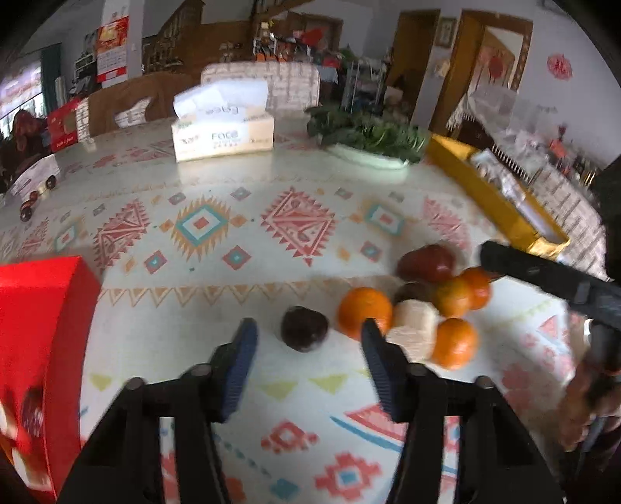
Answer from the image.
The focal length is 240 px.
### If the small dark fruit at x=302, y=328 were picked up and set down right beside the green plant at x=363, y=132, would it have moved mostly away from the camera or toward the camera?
away from the camera

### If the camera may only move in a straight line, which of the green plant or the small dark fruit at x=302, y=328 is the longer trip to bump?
the green plant

